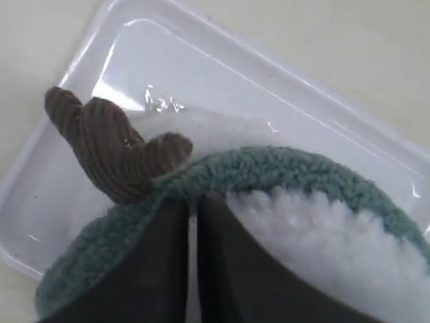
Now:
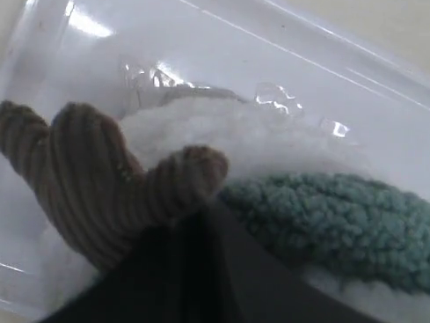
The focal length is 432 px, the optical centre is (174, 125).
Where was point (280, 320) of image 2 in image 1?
on the gripper
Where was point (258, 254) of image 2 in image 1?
on the gripper
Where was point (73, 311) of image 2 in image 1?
on the gripper
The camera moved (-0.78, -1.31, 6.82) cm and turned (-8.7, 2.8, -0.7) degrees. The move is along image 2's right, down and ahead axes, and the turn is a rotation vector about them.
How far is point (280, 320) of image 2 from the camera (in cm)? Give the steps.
Match in image 1: it moves with the camera, so can't triangulate
Depth: about 5.8 cm
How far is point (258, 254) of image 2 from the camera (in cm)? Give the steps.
Match in image 1: it moves with the camera, so can't triangulate
Depth: about 8.3 cm
